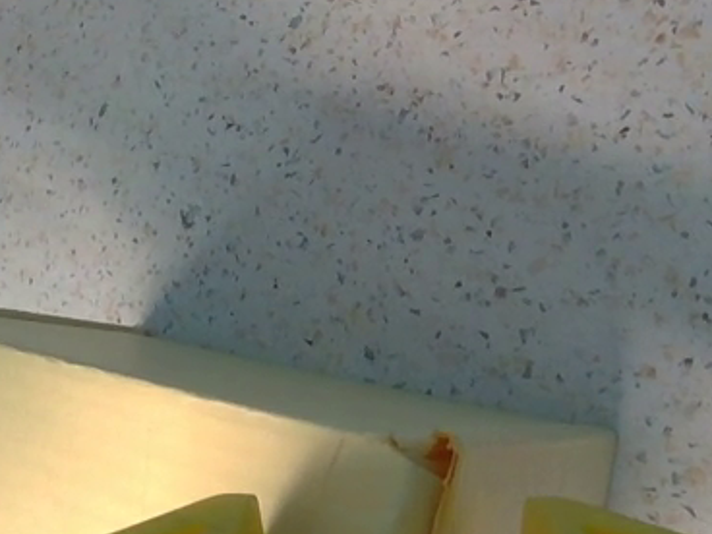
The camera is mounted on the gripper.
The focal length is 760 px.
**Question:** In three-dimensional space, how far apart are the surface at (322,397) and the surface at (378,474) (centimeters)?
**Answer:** Around 4.9 cm.

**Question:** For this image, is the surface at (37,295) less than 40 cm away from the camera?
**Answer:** Yes.

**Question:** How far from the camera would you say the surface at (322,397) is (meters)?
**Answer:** Around 0.136 m.

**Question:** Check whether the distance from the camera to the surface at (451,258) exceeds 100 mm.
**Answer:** Yes.

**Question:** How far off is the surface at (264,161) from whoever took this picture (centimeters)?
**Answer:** Around 23.9 cm.

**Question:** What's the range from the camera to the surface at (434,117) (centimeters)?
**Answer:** Around 21.2 cm.

